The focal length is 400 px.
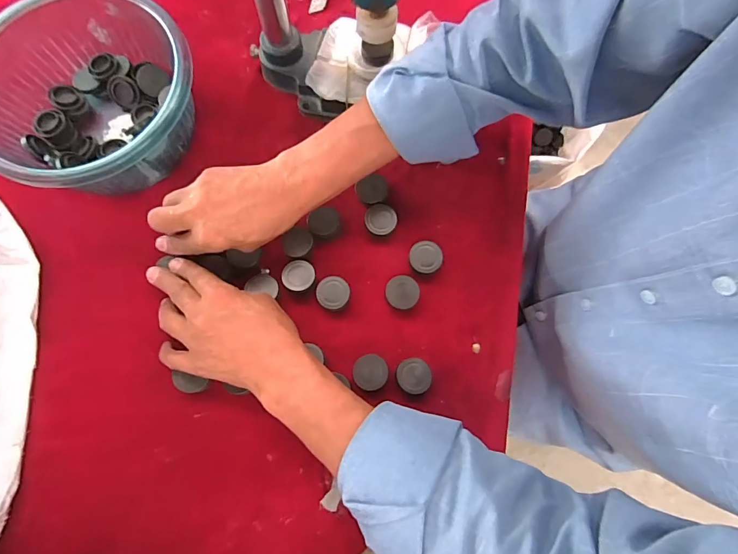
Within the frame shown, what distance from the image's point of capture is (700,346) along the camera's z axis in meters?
0.27

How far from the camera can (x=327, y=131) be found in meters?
0.35

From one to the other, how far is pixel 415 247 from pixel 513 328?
4.92 inches

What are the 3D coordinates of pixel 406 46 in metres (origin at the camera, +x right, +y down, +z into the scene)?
(0.041, -0.255, 0.448)

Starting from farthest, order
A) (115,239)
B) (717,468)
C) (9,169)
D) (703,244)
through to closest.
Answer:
(115,239) > (9,169) > (703,244) > (717,468)

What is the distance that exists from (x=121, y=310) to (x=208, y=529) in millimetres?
230

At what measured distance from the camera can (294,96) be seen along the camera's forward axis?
463mm

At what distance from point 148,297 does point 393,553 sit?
1.090 feet

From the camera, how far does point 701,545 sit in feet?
0.68

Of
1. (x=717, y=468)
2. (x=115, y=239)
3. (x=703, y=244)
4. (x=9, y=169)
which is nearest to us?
(x=717, y=468)

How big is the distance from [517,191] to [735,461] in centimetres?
30.5

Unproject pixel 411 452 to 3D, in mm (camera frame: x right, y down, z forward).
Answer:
(29, 122, 282)

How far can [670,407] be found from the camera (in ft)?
0.82

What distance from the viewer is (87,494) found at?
0.36 metres

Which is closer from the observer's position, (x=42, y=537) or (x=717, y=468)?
(x=717, y=468)

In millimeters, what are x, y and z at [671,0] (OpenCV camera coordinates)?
(165, -151, 224)

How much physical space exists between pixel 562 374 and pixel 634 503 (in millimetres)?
175

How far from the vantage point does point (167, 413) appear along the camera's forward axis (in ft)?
1.25

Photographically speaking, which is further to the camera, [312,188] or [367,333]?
[367,333]

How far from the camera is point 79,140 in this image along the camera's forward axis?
1.455 feet

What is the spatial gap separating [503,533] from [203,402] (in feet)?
0.92

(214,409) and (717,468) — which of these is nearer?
(717,468)

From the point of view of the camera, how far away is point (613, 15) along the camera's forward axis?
0.25m
